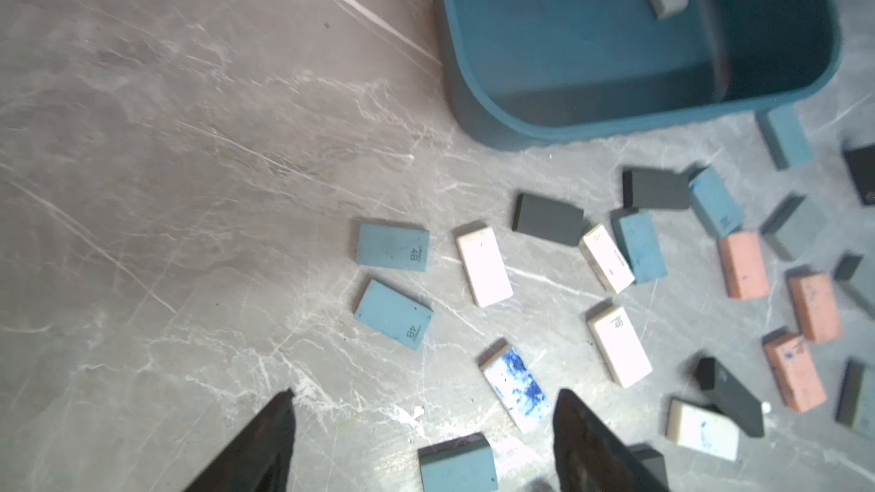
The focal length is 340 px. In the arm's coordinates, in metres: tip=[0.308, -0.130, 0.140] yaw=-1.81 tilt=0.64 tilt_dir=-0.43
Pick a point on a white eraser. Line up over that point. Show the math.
White eraser: at (476, 244)
Going straight down, the gripper lands at: (401, 336)
Offset right in the picture ≈ 0.048 m
Offset up in the picture ≈ 0.052 m
Picture right, in the arm's axes = (cos(yaw), sin(yaw)) = (cos(-1.81), sin(-1.81)) = (-0.237, -0.972)
Picture up, in the arm's axes = (-sin(yaw), cos(yaw)) = (0.972, -0.237)
Move = offset right × picture right + offset up × picture up = 0.048 × (-0.237, -0.972) + 0.052 × (0.972, -0.237) = (0.039, -0.059) m
Goal = tip + move = (0.308, -0.130) + (0.039, -0.059) = (0.347, -0.189) m
Length of the move = √(0.039² + (-0.059)²) = 0.071 m
Already lined up (within 0.02 m)? 0.071 ≥ 0.02, so no
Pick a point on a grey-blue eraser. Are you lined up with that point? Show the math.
Grey-blue eraser: at (392, 247)
Going straight down, the gripper lands at: (401, 336)
Offset right in the picture ≈ -0.006 m
Offset up in the picture ≈ 0.051 m
Picture right, in the arm's axes = (cos(yaw), sin(yaw)) = (cos(-1.81), sin(-1.81)) = (-0.237, -0.972)
Picture up, in the arm's axes = (-sin(yaw), cos(yaw)) = (0.972, -0.237)
Move = offset right × picture right + offset up × picture up = -0.006 × (-0.237, -0.972) + 0.051 × (0.972, -0.237) = (0.051, -0.006) m
Goal = tip + move = (0.308, -0.130) + (0.051, -0.006) = (0.359, -0.136) m
Length of the move = √(0.051² + (-0.006)²) = 0.051 m
Lined up (within 0.02 m)? 0.051 ≥ 0.02, so no
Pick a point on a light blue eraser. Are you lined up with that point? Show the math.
Light blue eraser: at (718, 211)
Going straight down, the gripper lands at: (401, 336)
Offset right in the picture ≈ 0.228 m
Offset up in the picture ≈ 0.075 m
Picture right, in the arm's axes = (cos(yaw), sin(yaw)) = (cos(-1.81), sin(-1.81)) = (-0.237, -0.972)
Picture up, in the arm's axes = (-sin(yaw), cos(yaw)) = (0.972, -0.237)
Move = offset right × picture right + offset up × picture up = 0.228 × (-0.237, -0.972) + 0.075 × (0.972, -0.237) = (0.019, -0.239) m
Goal = tip + move = (0.308, -0.130) + (0.019, -0.239) = (0.327, -0.369) m
Length of the move = √(0.019² + (-0.239)²) = 0.240 m
Lined up (within 0.02 m)? 0.240 ≥ 0.02, so no
